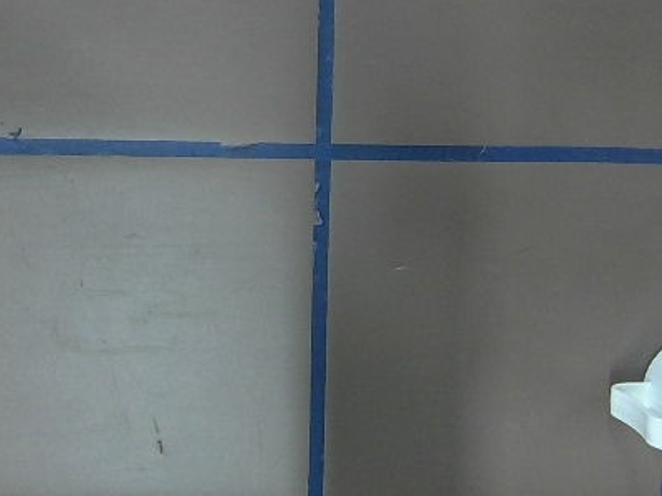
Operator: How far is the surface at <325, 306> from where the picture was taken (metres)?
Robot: Around 0.498 m.
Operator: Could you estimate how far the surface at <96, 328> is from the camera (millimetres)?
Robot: Estimated at 490 mm.
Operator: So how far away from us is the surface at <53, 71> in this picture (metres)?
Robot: Its depth is about 0.468 m.
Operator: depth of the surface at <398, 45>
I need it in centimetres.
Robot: Somewhere near 48.0 cm.
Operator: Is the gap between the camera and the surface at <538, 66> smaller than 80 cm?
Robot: Yep.
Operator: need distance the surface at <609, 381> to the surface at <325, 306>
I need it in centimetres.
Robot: The distance is about 19.7 cm.
